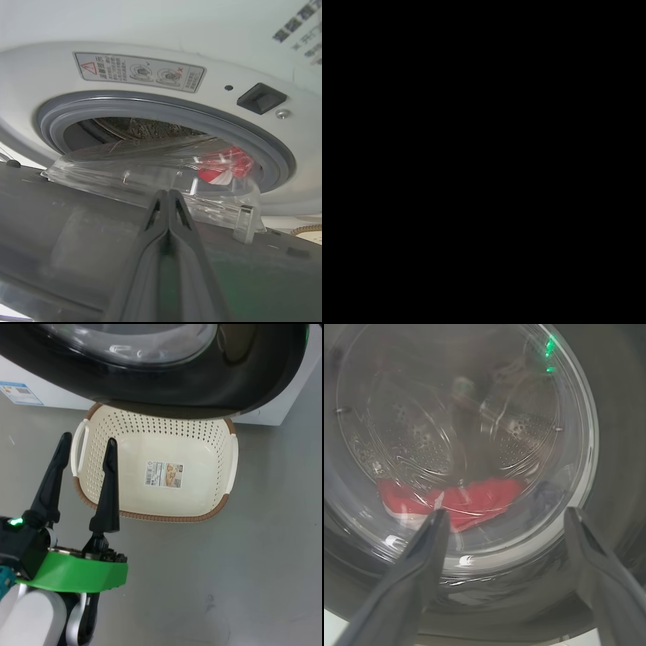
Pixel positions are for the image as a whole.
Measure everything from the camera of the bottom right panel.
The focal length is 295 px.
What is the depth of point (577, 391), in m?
0.291
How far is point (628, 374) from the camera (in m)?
0.256
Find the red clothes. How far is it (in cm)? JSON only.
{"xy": [465, 497], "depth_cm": 39.9}
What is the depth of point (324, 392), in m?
0.299
